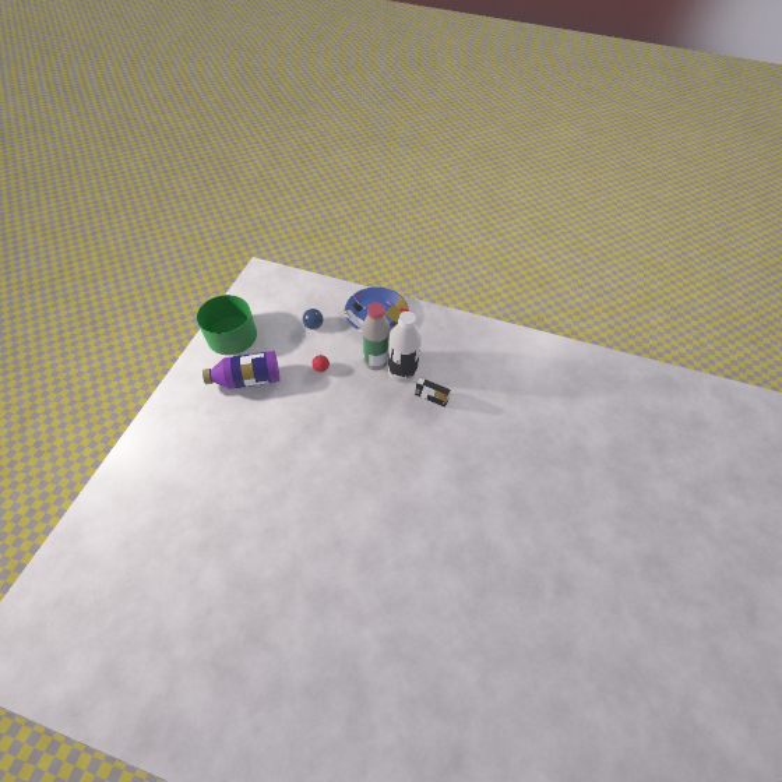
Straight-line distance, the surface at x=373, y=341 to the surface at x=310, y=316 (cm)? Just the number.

17.9

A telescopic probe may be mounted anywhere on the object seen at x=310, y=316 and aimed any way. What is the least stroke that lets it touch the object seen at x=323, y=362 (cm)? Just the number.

7.8

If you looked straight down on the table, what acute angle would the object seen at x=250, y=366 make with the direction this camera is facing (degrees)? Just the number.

75

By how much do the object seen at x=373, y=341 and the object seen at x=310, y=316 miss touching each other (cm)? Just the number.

11.6

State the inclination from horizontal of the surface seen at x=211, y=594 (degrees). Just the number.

0

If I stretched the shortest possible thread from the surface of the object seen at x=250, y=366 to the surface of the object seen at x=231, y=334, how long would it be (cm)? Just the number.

3.9

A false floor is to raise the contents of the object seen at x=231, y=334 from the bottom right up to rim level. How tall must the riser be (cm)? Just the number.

6.5

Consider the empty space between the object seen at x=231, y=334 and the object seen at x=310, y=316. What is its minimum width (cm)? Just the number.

10.0

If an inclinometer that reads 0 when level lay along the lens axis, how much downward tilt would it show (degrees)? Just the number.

57

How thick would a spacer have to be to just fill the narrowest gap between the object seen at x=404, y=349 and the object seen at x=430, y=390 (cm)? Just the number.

2.4

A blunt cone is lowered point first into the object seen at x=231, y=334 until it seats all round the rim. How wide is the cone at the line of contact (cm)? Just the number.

10.4

